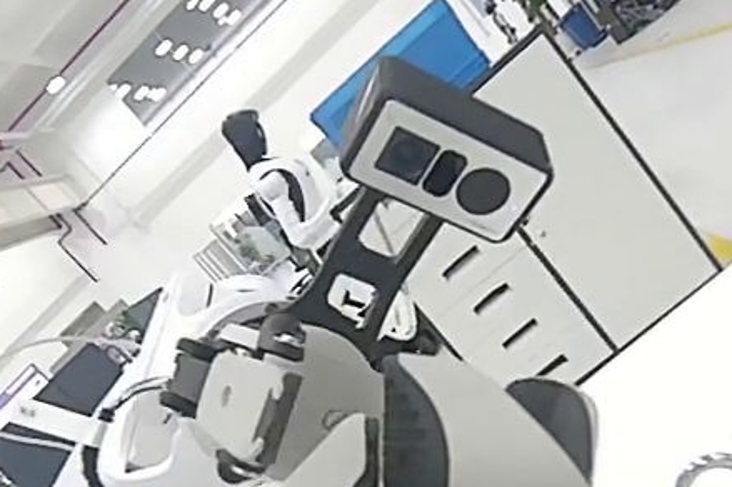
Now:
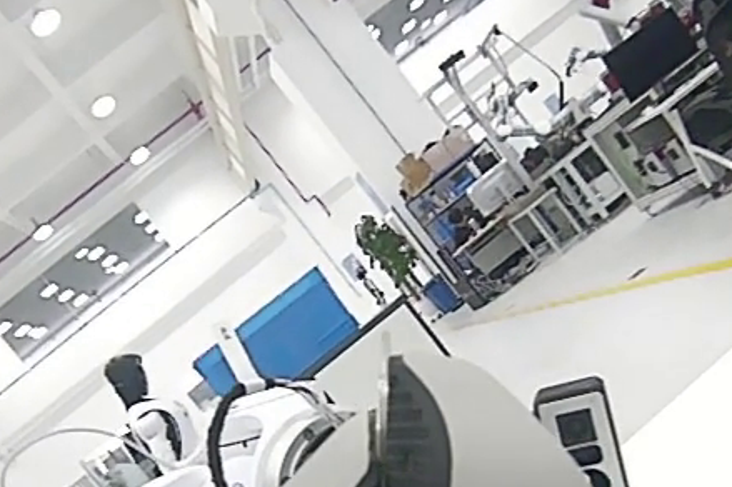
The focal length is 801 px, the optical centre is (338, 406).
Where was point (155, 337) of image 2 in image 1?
[274, 91]
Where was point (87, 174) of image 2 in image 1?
out of view
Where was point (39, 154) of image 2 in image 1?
out of view
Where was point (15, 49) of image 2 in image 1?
out of view
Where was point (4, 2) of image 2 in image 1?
out of view
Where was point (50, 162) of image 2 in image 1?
out of view
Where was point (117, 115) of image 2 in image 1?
out of view
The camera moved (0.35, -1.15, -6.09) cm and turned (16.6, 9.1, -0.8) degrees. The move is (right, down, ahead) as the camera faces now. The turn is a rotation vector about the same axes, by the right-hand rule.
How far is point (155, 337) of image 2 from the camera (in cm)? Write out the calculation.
In image 1: (274, 91)
Lens distortion: small
Corrected for the turn = (274, 91) rotated by (-16.6, -9.1, 0.8) degrees = (154, 332)
Parallax in y = 332 − 337 = -5 px, too small to triangulate
Depth ≈ 607.2 cm
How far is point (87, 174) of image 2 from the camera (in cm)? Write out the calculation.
In image 1: out of view, so can't triangulate
Depth ≈ 614.0 cm
